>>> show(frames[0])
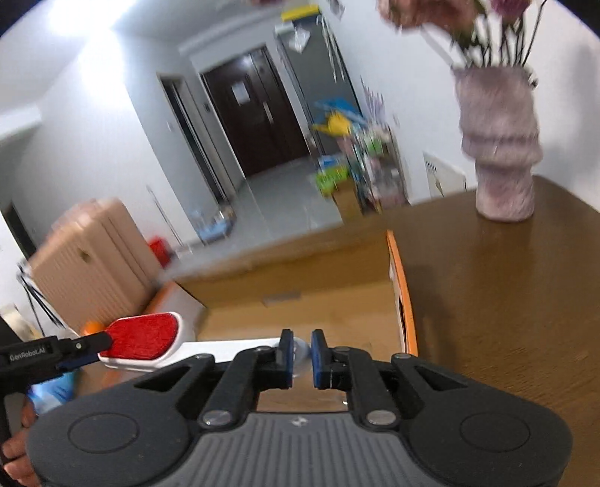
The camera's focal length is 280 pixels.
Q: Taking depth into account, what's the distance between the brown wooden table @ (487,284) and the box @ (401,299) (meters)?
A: 0.15
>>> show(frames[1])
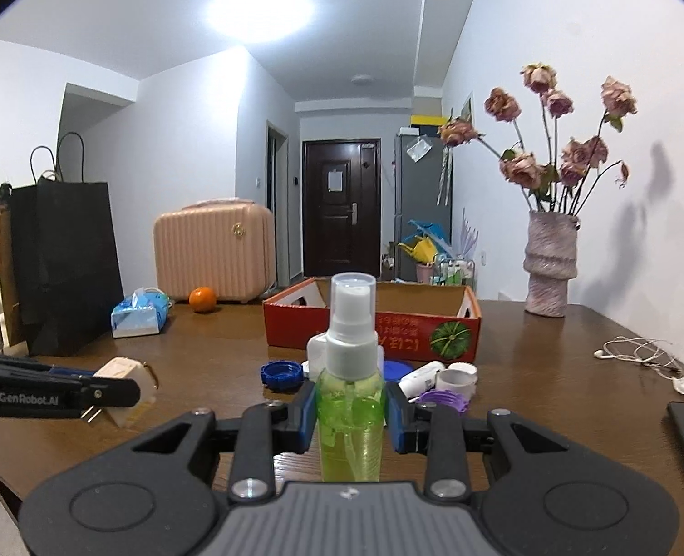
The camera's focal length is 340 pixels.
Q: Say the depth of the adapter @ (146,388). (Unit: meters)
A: 0.19
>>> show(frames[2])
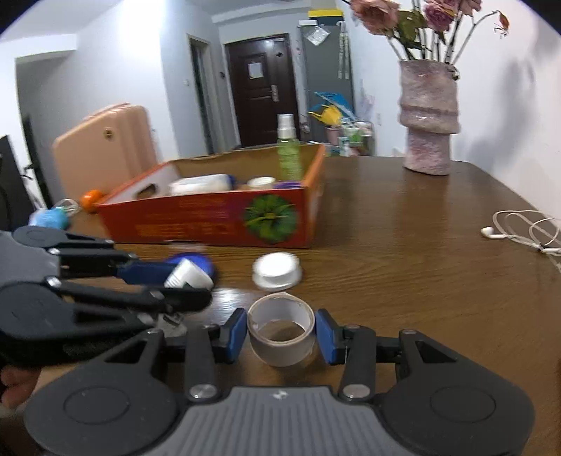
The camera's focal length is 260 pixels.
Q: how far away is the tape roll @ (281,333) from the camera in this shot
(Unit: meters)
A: 0.19
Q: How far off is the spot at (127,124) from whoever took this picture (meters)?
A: 0.51
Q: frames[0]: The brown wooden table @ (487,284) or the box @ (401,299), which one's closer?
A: box
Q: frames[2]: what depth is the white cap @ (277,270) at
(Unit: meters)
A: 0.23
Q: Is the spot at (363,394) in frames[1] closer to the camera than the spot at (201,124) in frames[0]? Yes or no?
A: Yes.
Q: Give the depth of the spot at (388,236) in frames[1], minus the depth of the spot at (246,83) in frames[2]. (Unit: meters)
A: 1.02
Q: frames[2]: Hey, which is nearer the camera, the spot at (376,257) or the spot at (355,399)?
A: spot at (355,399)
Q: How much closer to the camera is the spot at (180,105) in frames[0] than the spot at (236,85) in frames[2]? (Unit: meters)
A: 0.96
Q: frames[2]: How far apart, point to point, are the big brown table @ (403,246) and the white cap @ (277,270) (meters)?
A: 0.15
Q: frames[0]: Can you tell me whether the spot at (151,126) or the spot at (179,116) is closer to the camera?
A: spot at (151,126)
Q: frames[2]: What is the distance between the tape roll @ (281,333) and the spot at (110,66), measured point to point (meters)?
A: 3.52
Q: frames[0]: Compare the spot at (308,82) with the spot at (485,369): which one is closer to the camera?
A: spot at (485,369)
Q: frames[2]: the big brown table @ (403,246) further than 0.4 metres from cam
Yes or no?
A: No.
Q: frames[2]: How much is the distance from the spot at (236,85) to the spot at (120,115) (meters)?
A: 4.44
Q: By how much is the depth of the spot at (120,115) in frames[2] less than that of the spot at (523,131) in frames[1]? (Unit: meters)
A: 0.77
